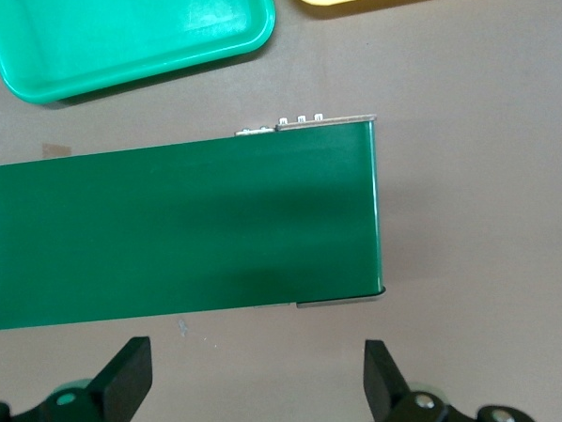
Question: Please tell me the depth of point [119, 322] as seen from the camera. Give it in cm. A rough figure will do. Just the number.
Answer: 41

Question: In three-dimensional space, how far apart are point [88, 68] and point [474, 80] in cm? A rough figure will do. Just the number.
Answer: 37

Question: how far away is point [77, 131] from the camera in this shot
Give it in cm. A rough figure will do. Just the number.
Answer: 36

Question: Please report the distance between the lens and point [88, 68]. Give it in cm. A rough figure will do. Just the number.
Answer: 35

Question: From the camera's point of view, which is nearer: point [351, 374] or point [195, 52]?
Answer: point [195, 52]

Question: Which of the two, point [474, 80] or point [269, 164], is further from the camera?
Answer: point [474, 80]

